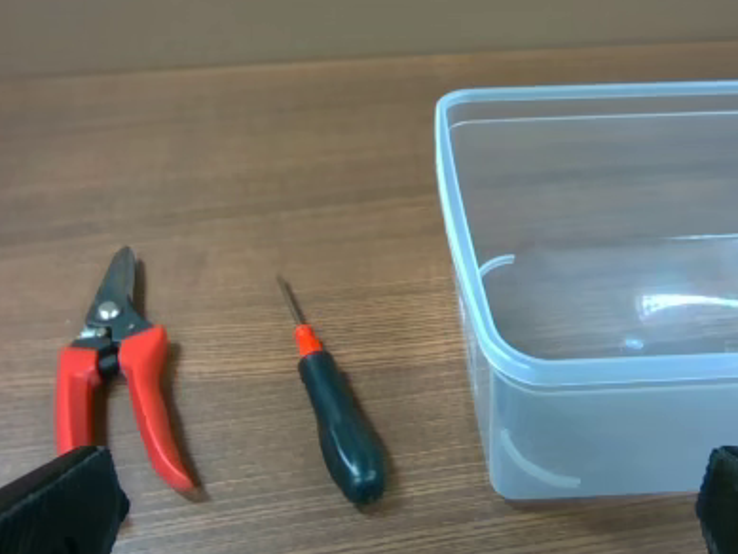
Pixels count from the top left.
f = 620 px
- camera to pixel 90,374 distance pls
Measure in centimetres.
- approx. 29.7 centimetres
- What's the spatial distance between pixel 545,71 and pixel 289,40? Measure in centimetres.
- approx. 23.9 centimetres
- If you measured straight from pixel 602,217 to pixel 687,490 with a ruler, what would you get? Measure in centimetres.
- approx. 16.2 centimetres
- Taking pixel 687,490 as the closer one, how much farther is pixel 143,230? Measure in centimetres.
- approx. 15.9 centimetres
